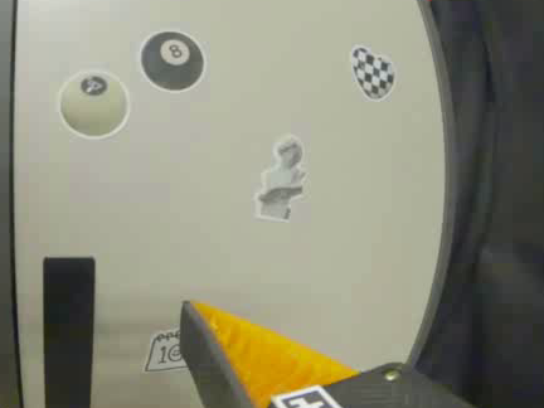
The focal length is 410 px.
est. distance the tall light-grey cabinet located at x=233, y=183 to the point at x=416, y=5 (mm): 298
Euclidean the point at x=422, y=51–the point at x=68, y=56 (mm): 330
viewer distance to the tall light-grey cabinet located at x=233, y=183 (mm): 284
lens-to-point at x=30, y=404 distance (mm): 239
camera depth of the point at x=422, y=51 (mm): 373
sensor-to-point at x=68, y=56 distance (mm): 228
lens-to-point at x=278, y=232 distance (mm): 302
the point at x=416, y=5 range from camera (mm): 374
